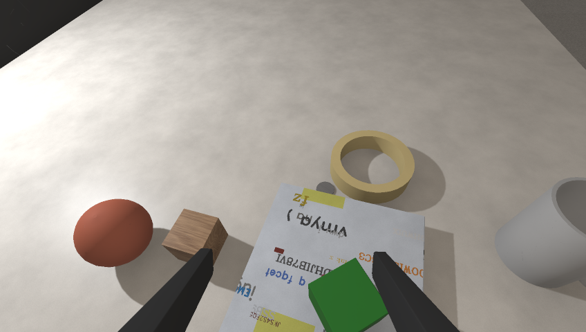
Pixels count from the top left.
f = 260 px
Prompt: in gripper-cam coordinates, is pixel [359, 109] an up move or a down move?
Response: Move the hand up.

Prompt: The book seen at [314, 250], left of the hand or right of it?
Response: Should be right.

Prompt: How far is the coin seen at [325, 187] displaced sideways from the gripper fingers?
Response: Roughly 3.9 cm to the right for the coin seen at [325, 187].

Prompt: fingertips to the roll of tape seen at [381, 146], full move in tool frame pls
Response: It needs 11.6 cm to the right, 3.3 cm up and 22.5 cm forward.

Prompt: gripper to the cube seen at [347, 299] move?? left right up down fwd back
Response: Move the gripper 3.9 cm to the right, 5.7 cm down and 4.4 cm forward.

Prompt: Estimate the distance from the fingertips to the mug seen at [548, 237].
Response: approx 21.7 cm

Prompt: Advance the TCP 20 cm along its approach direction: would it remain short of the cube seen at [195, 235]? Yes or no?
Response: no

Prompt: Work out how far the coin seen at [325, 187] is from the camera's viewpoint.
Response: It's about 32.4 cm away.

